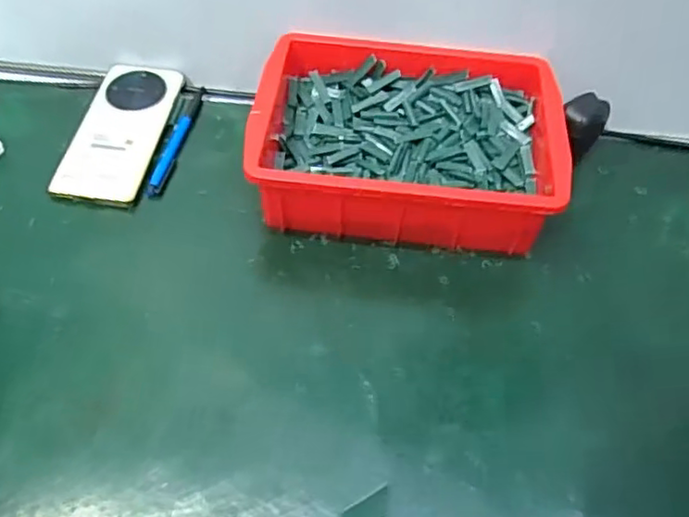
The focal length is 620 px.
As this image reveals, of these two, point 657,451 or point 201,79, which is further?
point 201,79

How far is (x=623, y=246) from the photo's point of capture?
0.519 meters

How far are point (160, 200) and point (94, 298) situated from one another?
0.107 meters

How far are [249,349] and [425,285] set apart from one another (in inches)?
5.74

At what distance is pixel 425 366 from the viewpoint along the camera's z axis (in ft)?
1.471

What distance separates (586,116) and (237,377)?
0.368m

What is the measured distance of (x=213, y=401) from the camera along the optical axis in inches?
16.75

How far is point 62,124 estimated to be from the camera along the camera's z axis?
56.7 cm

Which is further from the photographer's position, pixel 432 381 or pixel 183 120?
pixel 183 120

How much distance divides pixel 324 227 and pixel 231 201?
0.092m

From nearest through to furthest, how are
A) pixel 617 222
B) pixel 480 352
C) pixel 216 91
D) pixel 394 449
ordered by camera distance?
pixel 394 449
pixel 480 352
pixel 617 222
pixel 216 91

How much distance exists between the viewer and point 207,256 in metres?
0.495

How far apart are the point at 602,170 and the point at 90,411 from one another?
0.476 meters

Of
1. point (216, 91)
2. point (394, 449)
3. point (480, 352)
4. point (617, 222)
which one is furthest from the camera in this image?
point (216, 91)

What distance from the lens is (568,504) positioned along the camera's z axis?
0.392 metres

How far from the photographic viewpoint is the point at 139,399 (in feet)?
1.395

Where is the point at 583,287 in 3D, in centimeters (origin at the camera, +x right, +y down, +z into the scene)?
(19.1, 2.3, 49.3)

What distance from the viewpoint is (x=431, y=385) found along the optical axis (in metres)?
0.441

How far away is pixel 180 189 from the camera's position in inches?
21.14

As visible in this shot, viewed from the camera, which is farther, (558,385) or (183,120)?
(183,120)

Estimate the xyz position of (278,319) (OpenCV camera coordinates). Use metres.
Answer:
(-0.050, 0.046, 0.464)

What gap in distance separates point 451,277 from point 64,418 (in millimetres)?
299

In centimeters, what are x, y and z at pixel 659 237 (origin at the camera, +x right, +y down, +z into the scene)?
(27.0, -1.8, 52.9)
